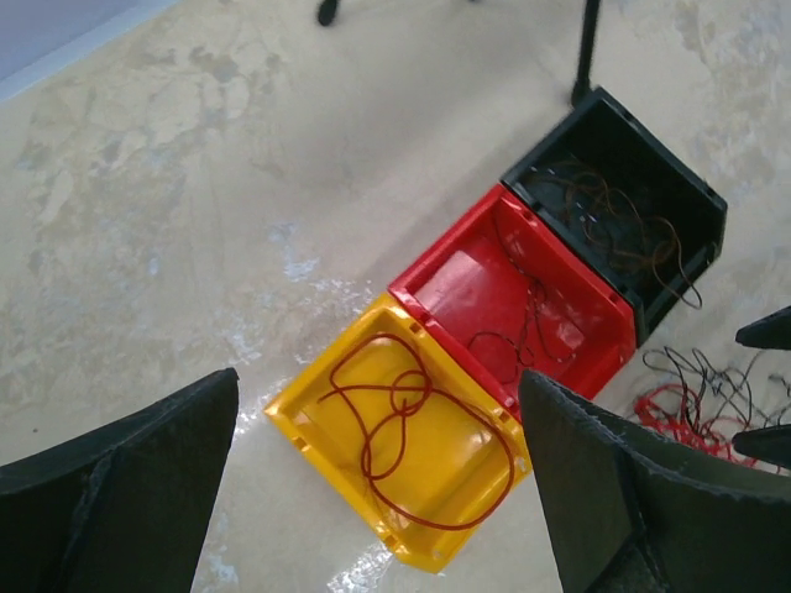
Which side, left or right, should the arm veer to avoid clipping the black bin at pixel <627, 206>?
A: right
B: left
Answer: B
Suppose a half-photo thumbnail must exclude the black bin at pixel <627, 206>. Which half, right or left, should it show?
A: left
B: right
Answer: A
